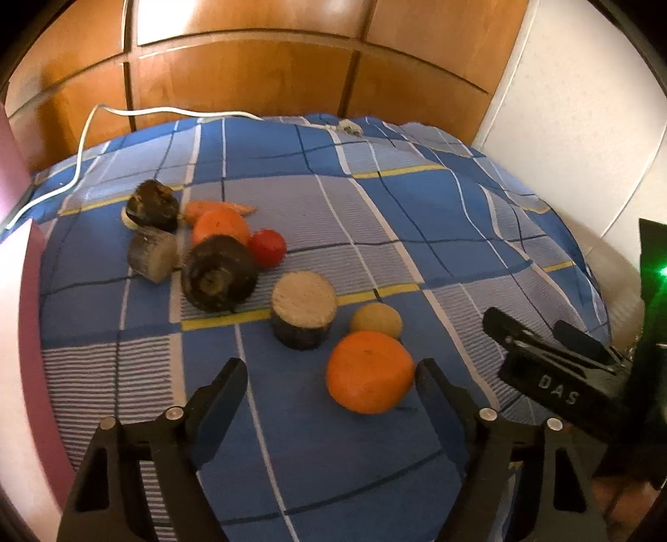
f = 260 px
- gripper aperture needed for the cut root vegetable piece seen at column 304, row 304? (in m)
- 0.033 meters
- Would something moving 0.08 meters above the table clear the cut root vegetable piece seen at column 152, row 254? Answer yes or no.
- yes
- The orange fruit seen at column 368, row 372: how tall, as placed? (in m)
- 0.034 meters
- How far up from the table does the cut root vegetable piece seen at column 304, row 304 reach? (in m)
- 0.025 meters
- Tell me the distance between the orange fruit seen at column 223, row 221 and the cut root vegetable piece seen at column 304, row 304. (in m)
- 0.074 meters
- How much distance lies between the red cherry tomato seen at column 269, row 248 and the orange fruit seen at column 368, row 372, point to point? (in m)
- 0.099 meters
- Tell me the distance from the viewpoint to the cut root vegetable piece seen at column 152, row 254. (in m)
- 0.125 meters
